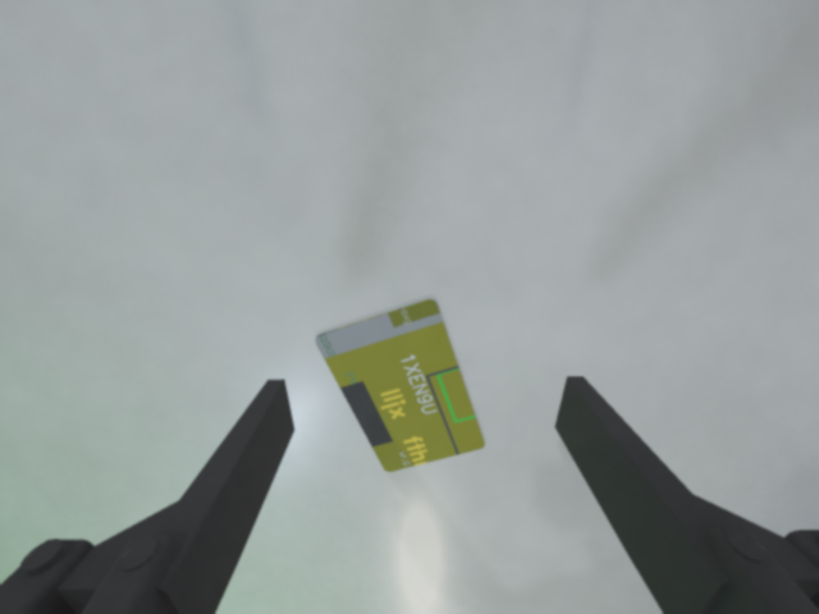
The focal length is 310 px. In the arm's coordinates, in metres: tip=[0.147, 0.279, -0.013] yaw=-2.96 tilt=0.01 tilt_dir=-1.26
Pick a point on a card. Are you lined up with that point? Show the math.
Card: pixel (403, 385)
Where the gripper would land: (420, 345)
Gap right in the image ≈ -0.007 m
Gap up in the image ≈ -0.021 m
Image right, in the arm's axes = (cos(yaw), sin(yaw)) = (cos(-2.96), sin(-2.96)) = (-0.984, -0.181)
Image up, in the arm's axes = (-sin(yaw), cos(yaw)) = (0.181, -0.984)
Move = gap right × image right + gap up × image up = -0.007 × (-0.984, -0.181) + (-0.021) × (0.181, -0.984) = (0.003, 0.022) m
New position = tip + move = (0.147, 0.279) + (0.003, 0.022) = (0.150, 0.301) m
Length of the move = √(0.003² + 0.022²) = 0.022 m
Lined up (within 0.02 m)? 0.022 ≥ 0.02, so no
